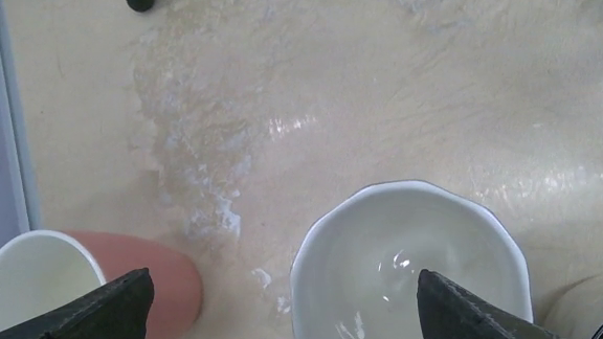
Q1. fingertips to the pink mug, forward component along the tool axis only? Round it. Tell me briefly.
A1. About 6 cm along the axis.

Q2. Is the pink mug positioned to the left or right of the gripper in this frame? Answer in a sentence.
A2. It's left for the pink mug.

